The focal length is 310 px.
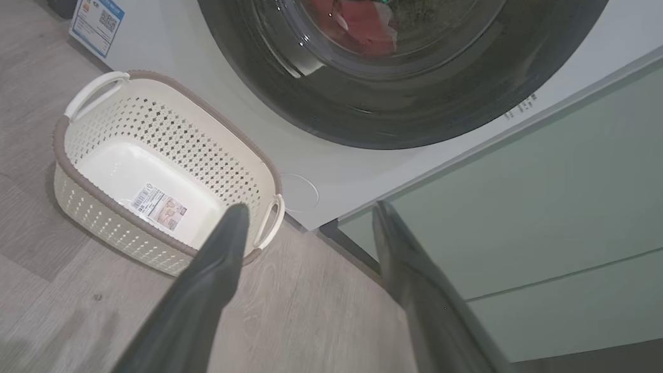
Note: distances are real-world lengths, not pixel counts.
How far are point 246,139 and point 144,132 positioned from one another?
0.615 feet

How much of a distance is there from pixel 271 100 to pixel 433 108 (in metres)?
0.25

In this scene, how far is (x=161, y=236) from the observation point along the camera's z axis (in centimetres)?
38.8

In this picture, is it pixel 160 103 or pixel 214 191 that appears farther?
pixel 214 191

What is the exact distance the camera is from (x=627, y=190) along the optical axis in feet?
1.83

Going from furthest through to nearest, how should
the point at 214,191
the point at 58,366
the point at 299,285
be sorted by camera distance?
1. the point at 299,285
2. the point at 214,191
3. the point at 58,366

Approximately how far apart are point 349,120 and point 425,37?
17.1cm

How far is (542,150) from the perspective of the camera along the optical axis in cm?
53.9

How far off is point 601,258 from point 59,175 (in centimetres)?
101.1

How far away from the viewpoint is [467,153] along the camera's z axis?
582 millimetres

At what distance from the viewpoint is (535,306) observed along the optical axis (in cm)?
84.3

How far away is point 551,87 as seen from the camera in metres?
0.46

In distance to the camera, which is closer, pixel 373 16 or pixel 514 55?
pixel 514 55

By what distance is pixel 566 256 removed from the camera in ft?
2.30

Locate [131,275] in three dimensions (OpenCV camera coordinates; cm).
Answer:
(-31.5, 14.0, 47.0)

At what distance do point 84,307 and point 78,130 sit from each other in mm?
246

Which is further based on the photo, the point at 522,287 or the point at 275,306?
the point at 522,287

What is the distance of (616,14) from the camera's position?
1.264 feet

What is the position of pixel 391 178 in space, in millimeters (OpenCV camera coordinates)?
(118, -16, 619)

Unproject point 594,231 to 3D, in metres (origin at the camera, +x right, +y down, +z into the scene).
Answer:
(0.543, 0.094, 0.638)

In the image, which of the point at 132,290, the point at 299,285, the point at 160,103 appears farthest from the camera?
the point at 299,285

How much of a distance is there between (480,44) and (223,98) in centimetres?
42.5

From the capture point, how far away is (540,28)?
38.8 centimetres
